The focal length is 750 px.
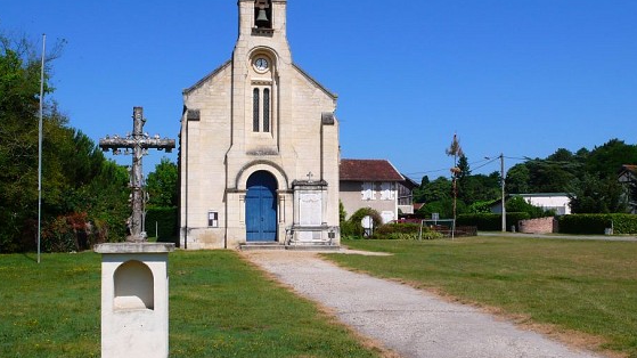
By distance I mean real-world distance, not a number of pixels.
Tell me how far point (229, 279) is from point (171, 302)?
475cm

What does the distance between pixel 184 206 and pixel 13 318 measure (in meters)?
21.0

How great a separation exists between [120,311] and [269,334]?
13.5 feet

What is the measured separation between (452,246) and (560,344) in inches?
1070

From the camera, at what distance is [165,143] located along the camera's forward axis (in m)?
9.72

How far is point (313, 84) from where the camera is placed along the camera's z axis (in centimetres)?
3551

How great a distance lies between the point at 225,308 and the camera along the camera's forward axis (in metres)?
14.5

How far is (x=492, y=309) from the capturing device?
14405 mm

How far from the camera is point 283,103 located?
3504 centimetres

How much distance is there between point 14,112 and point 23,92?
1.02m

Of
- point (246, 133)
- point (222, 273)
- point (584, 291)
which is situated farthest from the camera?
point (246, 133)

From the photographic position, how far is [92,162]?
5000 centimetres

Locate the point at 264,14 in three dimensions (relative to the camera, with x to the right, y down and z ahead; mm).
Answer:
(-2554, -7856, 35683)

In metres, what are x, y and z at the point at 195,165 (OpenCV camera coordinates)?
(-5.59, -0.59, 34.00)

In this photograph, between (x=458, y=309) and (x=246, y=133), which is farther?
(x=246, y=133)

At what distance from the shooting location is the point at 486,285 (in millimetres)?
18572

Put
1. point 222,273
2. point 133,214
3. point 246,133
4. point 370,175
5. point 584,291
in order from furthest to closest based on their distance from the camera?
1. point 370,175
2. point 246,133
3. point 222,273
4. point 584,291
5. point 133,214

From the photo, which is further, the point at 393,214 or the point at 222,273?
the point at 393,214

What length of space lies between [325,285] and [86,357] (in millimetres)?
10034

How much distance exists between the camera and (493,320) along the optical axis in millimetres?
13190

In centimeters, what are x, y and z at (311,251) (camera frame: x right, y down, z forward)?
(-30, 317, 3272)

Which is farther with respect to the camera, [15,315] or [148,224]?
[148,224]

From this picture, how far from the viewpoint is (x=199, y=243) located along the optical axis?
33930mm
